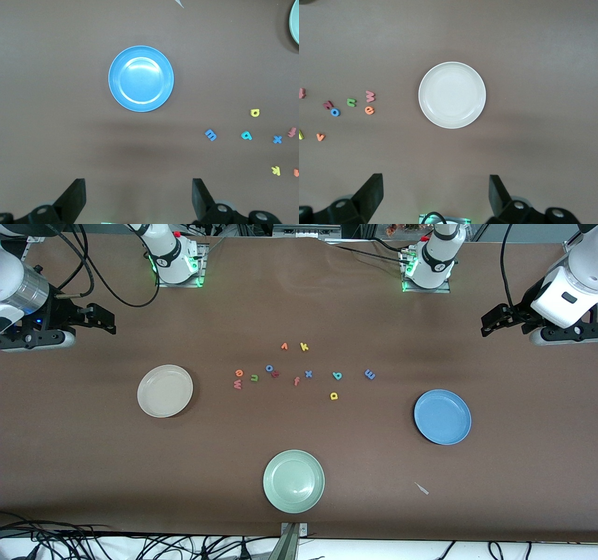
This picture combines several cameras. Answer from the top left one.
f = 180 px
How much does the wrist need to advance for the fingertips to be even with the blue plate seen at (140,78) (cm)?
41.0 cm.
